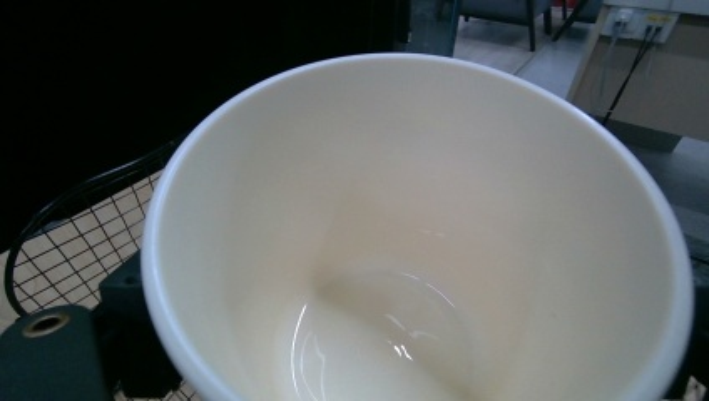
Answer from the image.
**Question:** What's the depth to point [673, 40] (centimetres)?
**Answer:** Roughly 106.0cm.

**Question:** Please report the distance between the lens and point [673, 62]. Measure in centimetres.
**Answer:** Roughly 108.3cm.

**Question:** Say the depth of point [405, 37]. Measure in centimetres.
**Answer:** Roughly 133.5cm.

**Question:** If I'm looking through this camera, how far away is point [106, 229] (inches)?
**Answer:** Roughly 17.0in.

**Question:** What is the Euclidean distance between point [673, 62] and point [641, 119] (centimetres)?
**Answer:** Roughly 18.4cm.

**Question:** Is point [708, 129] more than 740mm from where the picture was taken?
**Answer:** Yes.

